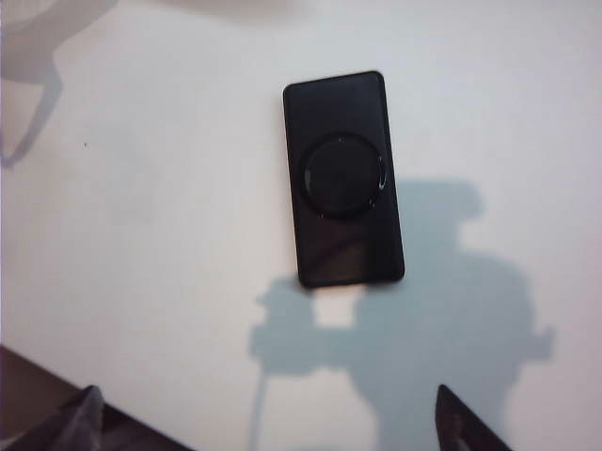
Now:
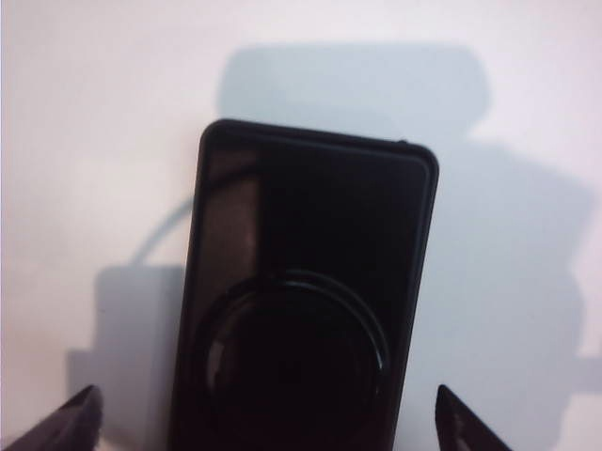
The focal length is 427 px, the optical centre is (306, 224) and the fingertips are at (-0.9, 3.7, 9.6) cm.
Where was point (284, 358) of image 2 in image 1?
[337, 169]
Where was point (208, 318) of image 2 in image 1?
[301, 162]
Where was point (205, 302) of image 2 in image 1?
[298, 154]
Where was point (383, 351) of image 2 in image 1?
[379, 154]
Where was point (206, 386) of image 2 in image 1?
[306, 190]
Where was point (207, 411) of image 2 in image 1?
[309, 202]
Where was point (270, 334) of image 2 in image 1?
[329, 160]
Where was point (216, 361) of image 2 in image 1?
[308, 178]
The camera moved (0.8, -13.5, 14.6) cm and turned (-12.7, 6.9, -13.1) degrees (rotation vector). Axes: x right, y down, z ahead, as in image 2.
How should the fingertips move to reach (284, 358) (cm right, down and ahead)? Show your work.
Match in image 1: (337, 169)
Lens distortion: small
Without the rotation = (337, 169) rotated by (12.7, -6.9, 13.1) degrees = (309, 72)
Disparity in y = 72 - 358 = -286 px
Pixels from centre = 72 - 224 = -152 px
Depth = (focal length × move down - pixels from centre × move ahead) / disparity = (427 × (-13.5) - (-152) × 14.6) / (-286) = (-5764.5 - (-2219.2)) / (-286) = -3545.3 / (-286) = 12.4 cm
Right of the camera = (x - centre x) × depth / focal length = (284 - 306) × 12.4 / 427 = -0.6 cm
Down from the camera = (y - centre y) × depth / focal length = (358 - 224) × 12.4 / 427 = 3.9 cm
Offset = (right, down, depth) - fingertips = (-0.6, 3.9, 12.4) - (-0.9, 3.7, 9.6) = (0.3, 0.2, 2.8) cm
Between the fingers? no
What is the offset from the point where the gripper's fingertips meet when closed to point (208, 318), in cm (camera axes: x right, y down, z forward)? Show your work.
Match in image 1: (301, 162)
Lens distortion: small
Without the rotation = (301, 162) rotated by (12.7, -6.9, 13.1) degrees = (274, 55)
Disparity in y = 55 - 318 = -263 px
Pixels from centre = 55 - 224 = -169 px
Depth = (focal length × move down - pixels from centre × move ahead) / disparity = (427 × (-13.5) - (-169) × 14.6) / (-263) = (-5764.5 - (-2467.4)) / (-263) = -3297.1 / (-263) = 12.5 cm
Right of the camera = (x - centre x) × depth / focal length = (208 - 306) × 12.5 / 427 = -2.9 cm
Down from the camera = (y - centre y) × depth / focal length = (318 - 224) × 12.5 / 427 = 2.8 cm
Offset = (right, down, depth) - fingertips = (-2.9, 2.8, 12.5) - (-0.9, 3.7, 9.6) = (-2.0, -0.9, 2.9) cm
Between the fingers? no
